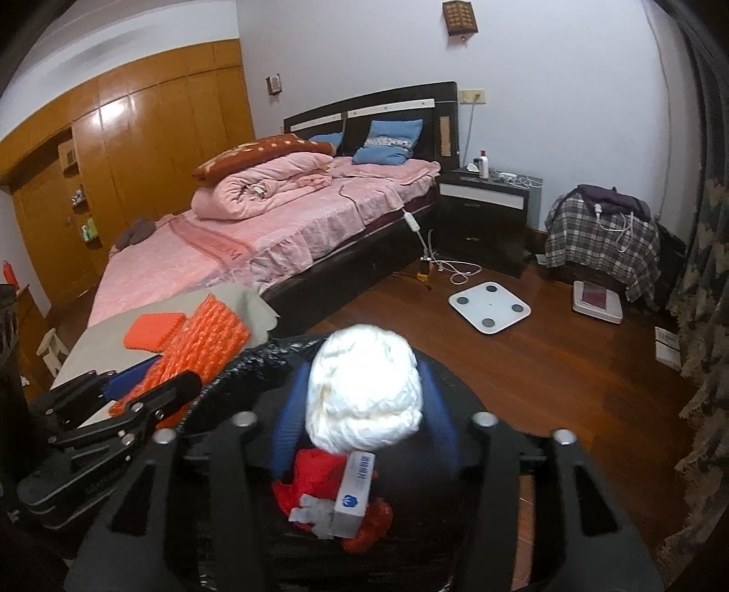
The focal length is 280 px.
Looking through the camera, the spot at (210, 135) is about 8.3 feet away.
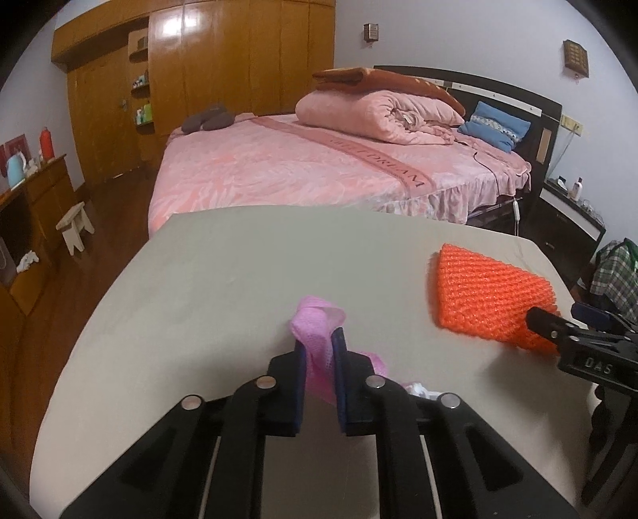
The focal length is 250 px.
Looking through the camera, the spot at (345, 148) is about 2.4 feet away.
